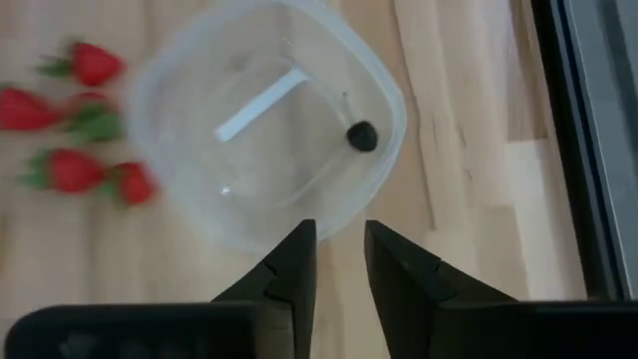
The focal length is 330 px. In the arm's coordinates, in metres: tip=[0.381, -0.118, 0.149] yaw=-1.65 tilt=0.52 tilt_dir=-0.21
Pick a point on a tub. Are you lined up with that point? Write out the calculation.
Tub: pixel (229, 191)
Going straight down, the gripper lands at: (317, 231)
Gap right in the picture ≈ -0.070 m
Gap up in the picture ≈ 0.031 m
Picture right, in the arm's axes = (cos(yaw), sin(yaw)) = (cos(-1.65), sin(-1.65)) = (-0.079, -0.997)
Picture up, in the arm's axes = (-sin(yaw), cos(yaw)) = (0.997, -0.079)
Move = gap right × picture right + gap up × picture up = -0.070 × (-0.079, -0.997) + 0.031 × (0.997, -0.079) = (0.036, 0.067) m
New position = tip + move = (0.381, -0.118) + (0.036, 0.067) = (0.417, -0.051) m
Length of the move = √(0.036² + 0.067²) = 0.076 m
Lined up (within 0.02 m)? 0.076 ≥ 0.02, so no
